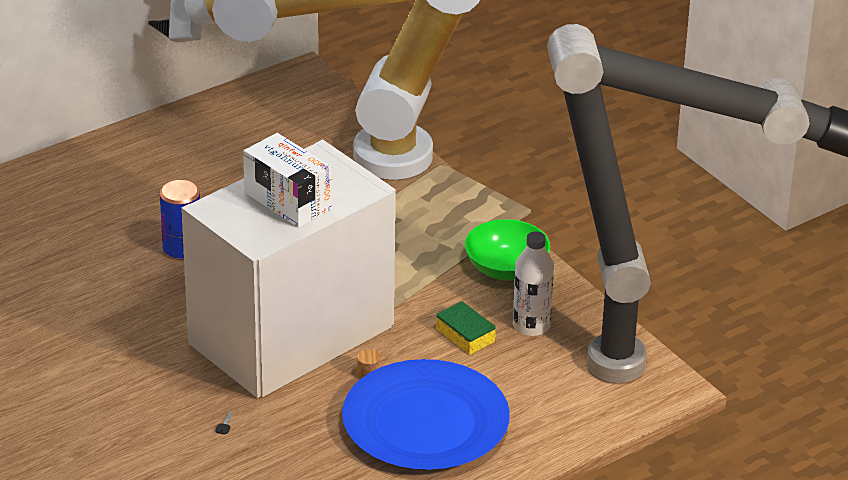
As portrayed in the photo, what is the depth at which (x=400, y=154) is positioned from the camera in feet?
15.17

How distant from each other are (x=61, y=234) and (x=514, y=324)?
79.4cm

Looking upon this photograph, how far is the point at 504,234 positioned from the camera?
14.638 ft

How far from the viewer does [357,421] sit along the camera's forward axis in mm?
4092

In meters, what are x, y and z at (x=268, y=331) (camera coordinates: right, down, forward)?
(-0.239, 0.141, 4.084)

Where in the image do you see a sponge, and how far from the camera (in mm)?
[465, 327], 4250 mm

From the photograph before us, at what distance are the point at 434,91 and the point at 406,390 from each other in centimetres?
232.6

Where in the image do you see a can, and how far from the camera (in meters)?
(172,214), 4.373 meters

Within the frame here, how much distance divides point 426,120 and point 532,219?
0.46m

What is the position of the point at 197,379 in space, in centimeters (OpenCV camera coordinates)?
(-35.7, 22.0, 418.7)

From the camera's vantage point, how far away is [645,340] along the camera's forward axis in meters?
4.28

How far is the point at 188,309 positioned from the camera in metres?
4.21

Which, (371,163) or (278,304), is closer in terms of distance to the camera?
(278,304)

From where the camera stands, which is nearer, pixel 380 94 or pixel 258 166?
pixel 258 166

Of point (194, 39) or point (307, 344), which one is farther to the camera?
point (194, 39)

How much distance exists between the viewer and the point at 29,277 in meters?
4.39

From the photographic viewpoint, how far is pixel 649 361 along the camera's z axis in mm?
4241

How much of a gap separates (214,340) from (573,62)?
77.3 centimetres

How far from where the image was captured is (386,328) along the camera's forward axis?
14.066 ft
